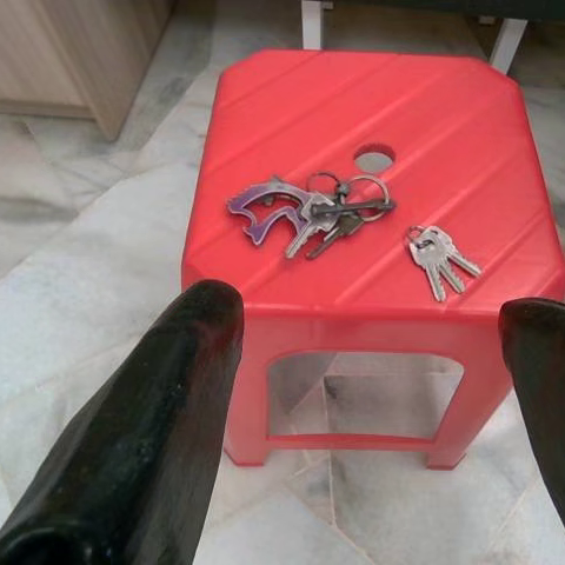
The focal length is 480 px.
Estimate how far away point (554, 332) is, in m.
0.082
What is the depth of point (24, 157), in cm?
90.7
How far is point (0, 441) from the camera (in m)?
0.665
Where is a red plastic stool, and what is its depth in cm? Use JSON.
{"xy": [296, 112], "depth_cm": 37.8}
